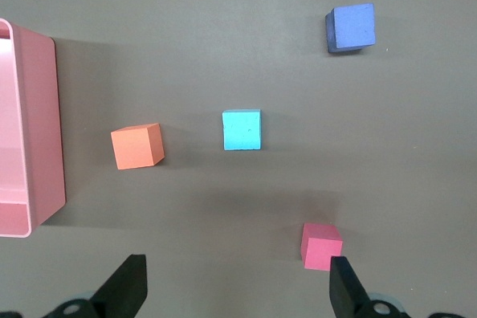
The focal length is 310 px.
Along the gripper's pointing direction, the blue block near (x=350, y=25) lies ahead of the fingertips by 316 mm.
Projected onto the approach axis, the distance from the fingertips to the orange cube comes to 332 mm.
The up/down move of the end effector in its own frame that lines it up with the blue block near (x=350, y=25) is 214 mm up.
